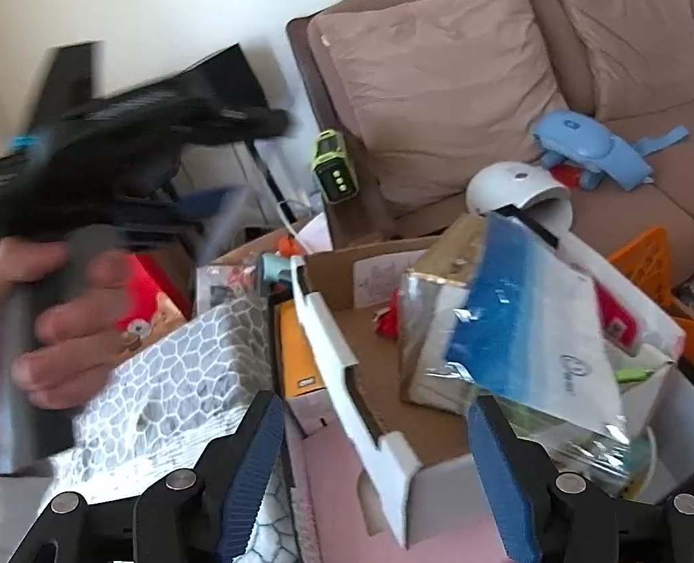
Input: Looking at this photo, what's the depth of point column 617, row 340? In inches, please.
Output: Close to 10.3 inches.
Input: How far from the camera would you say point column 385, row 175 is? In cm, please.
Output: Close to 90.2 centimetres.
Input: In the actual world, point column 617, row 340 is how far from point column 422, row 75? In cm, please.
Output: Around 77.6 centimetres.
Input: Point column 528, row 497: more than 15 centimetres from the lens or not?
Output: No
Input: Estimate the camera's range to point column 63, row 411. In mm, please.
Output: 158 millimetres.
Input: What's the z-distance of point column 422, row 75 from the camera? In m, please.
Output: Roughly 0.846 metres.
